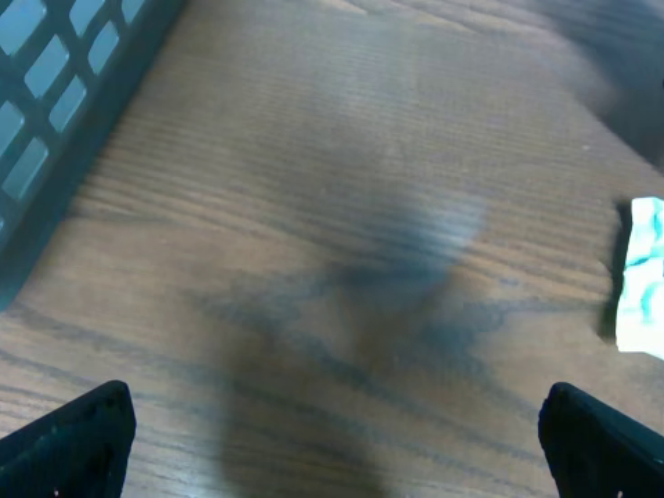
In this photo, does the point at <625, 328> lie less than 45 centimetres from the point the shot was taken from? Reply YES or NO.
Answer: YES
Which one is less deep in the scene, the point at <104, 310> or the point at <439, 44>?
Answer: the point at <104, 310>
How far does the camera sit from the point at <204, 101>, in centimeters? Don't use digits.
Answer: twenty-seven centimetres
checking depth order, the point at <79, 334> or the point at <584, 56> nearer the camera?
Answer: the point at <79, 334>
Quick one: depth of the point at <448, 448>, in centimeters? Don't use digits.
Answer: twenty centimetres
